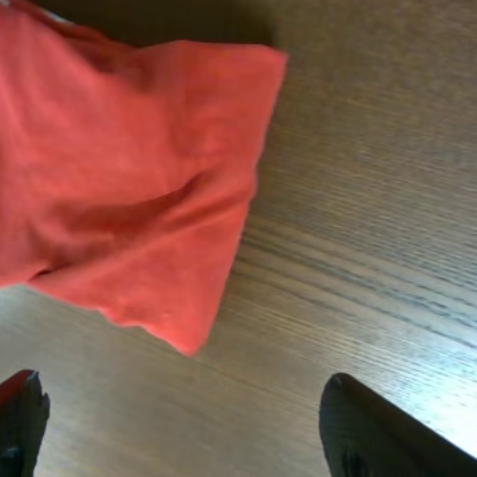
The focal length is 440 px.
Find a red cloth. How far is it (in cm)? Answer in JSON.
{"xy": [83, 138], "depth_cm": 19.7}
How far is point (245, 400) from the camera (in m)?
0.273
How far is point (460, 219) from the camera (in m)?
0.200
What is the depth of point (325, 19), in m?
0.193
